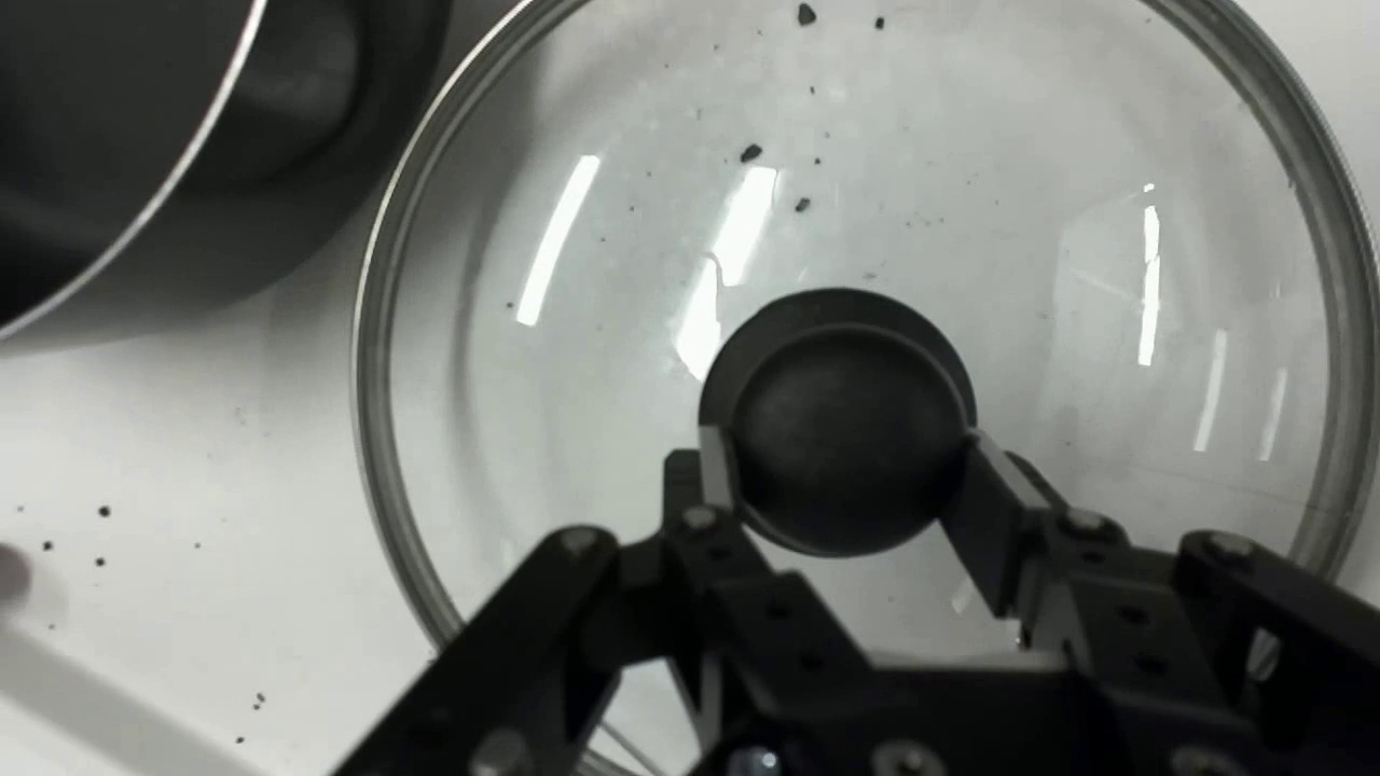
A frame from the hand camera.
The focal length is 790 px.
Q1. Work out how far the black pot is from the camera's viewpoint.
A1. 265 mm

